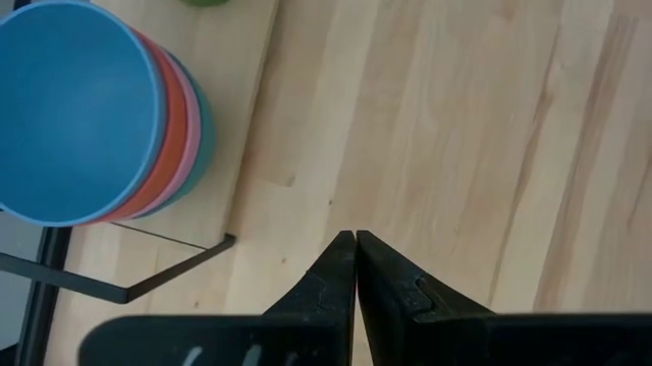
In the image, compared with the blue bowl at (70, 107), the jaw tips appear lower.
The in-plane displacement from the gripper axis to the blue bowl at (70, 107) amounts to 221 mm to the left and 25 mm up.
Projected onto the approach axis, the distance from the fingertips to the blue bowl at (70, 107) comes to 175 mm.
